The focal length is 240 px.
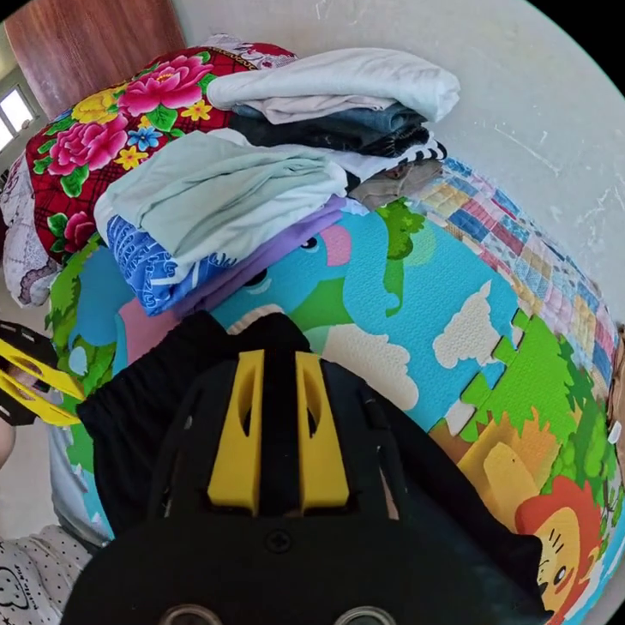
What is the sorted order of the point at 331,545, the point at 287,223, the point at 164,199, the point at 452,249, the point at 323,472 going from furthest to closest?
the point at 452,249 > the point at 287,223 > the point at 164,199 > the point at 323,472 > the point at 331,545

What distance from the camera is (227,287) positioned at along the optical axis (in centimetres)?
33.6

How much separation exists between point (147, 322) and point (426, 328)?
0.42 m

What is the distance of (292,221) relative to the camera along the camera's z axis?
33.9cm

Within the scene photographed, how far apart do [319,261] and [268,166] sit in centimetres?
16.4

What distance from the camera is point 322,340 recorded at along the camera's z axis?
0.31 metres

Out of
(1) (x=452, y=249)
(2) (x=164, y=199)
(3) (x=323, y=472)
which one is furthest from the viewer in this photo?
(1) (x=452, y=249)

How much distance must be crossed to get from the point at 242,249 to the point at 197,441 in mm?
265

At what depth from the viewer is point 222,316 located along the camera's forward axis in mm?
332

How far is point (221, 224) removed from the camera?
0.25 meters

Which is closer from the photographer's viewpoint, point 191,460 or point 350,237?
point 191,460

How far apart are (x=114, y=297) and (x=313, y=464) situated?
480 mm

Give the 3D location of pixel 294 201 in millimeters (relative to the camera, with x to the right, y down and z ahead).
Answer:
(-21, -150, 310)

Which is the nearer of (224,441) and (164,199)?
(224,441)

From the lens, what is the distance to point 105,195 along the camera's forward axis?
0.36 meters

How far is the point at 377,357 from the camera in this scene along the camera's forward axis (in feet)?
0.98

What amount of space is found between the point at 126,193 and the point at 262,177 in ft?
0.94

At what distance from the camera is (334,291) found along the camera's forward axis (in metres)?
0.35

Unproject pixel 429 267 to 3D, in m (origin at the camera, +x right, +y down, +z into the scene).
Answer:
(0.193, -0.077, 0.377)

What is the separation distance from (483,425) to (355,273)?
0.908 ft

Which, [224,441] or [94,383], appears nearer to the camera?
[224,441]

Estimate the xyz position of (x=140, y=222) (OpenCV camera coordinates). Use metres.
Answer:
(-0.196, -0.116, 0.231)

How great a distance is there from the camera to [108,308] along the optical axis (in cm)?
34.5
